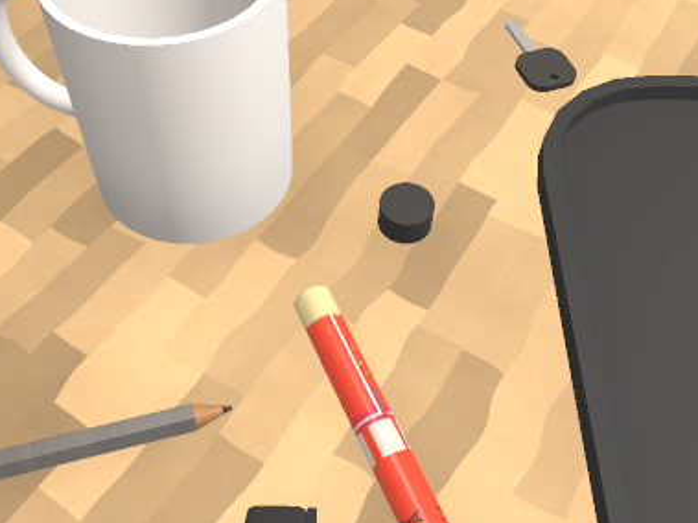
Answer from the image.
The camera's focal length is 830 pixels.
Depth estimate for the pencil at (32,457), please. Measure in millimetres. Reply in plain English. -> The camera sees the pencil at (32,457) at a depth of 246 millimetres.
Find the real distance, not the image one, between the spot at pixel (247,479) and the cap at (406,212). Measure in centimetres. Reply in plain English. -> Measured in 3D, the distance from the spot at pixel (247,479) to the cap at (406,212) is 11.1 centimetres.
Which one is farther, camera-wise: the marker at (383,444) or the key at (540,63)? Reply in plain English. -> Ranking the marker at (383,444) and the key at (540,63) by depth, the farther comes out as the key.
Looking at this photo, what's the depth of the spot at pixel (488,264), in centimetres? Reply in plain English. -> The camera sees the spot at pixel (488,264) at a depth of 30.4 centimetres.
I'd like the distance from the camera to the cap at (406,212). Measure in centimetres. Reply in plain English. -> The camera is separated from the cap at (406,212) by 30.2 centimetres.
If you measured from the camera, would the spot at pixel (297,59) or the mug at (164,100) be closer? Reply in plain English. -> In the depth comparison of the spot at pixel (297,59) and the mug at (164,100), the closer one is the mug at (164,100).
